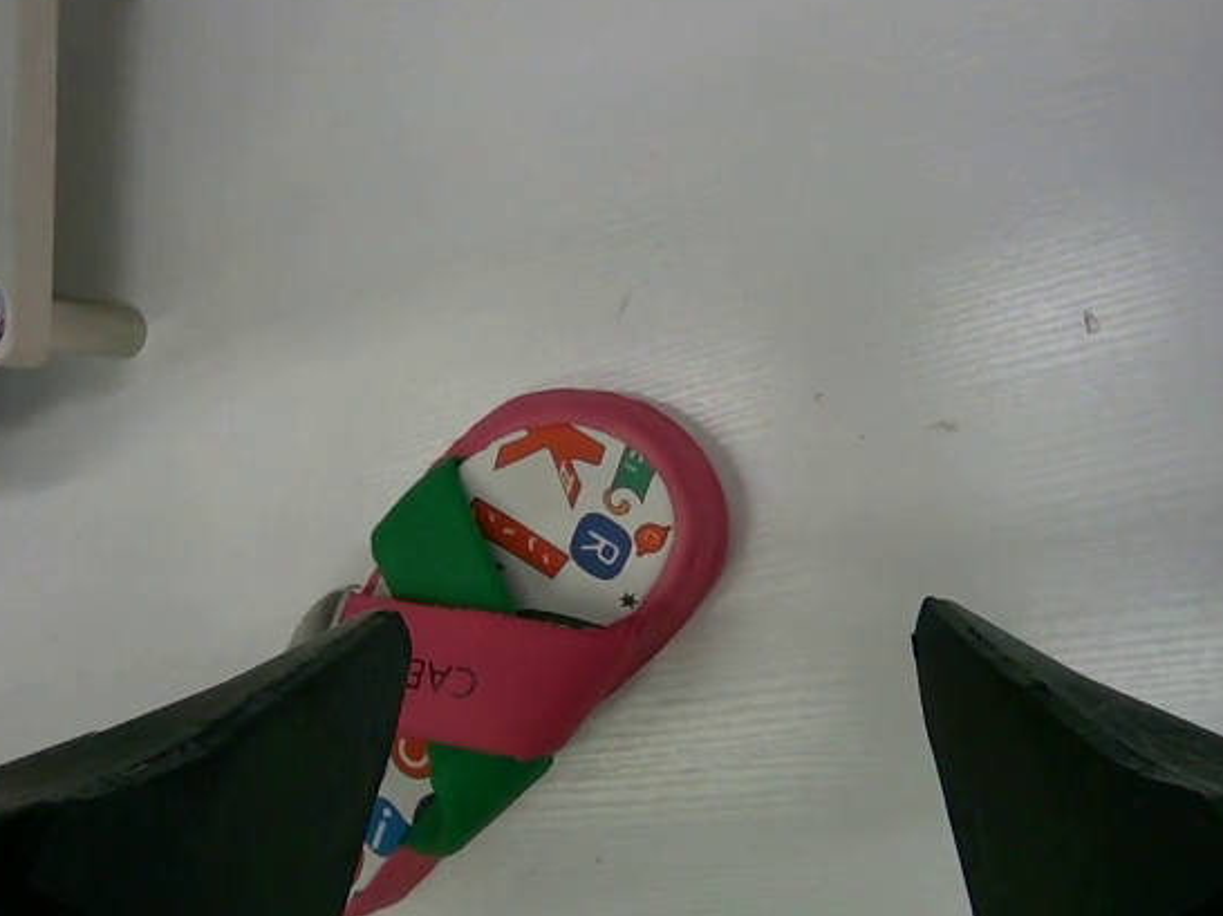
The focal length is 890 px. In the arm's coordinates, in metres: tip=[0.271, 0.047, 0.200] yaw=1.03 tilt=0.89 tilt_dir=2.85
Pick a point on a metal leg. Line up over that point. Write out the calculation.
Metal leg: at (110, 330)
Spot straight below the gripper: (822, 552)
Error right in the image ≈ -0.307 m
Error up in the image ≈ 0.097 m
Image right, in the arm's axes = (cos(yaw), sin(yaw)) = (cos(1.03), sin(1.03)) = (0.515, 0.857)
Image up, in the arm's axes = (-sin(yaw), cos(yaw)) = (-0.857, 0.515)
Move = error right × image right + error up × image up = -0.307 × (0.515, 0.857) + 0.097 × (-0.857, 0.515) = (-0.241, -0.213) m
Goal = tip + move = (0.271, 0.047) + (-0.241, -0.213) = (0.030, -0.166) m
Length of the move = √((-0.241)² + (-0.213)²) = 0.322 m
Already lined up (within 0.02 m)? 0.322 ≥ 0.02, so no
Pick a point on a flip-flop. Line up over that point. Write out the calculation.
Flip-flop: at (563, 538)
Spot straight below the gripper: (822, 552)
Error right in the image ≈ -0.084 m
Error up in the image ≈ 0.006 m
Image right, in the arm's axes = (cos(yaw), sin(yaw)) = (cos(1.03), sin(1.03)) = (0.515, 0.857)
Image up, in the arm's axes = (-sin(yaw), cos(yaw)) = (-0.857, 0.515)
Move = error right × image right + error up × image up = -0.084 × (0.515, 0.857) + 0.006 × (-0.857, 0.515) = (-0.048, -0.069) m
Goal = tip + move = (0.271, 0.047) + (-0.048, -0.069) = (0.223, -0.022) m
Length of the move = √((-0.048)² + (-0.069)²) = 0.084 m
Already lined up (within 0.02 m)? 0.084 ≥ 0.02, so no
